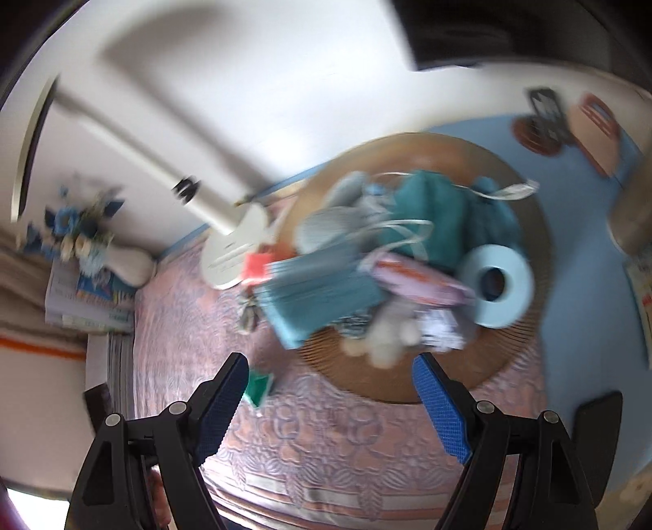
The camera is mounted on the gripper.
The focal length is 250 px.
Someone behind the camera has a finger on the pink pouch. Should I tell them to slide it left or right to reach the pale blue tape roll? -> right
Someone named the side of the pink pouch that the pale blue tape roll is on and got it wrong. Which side did they name, left or right? -> left
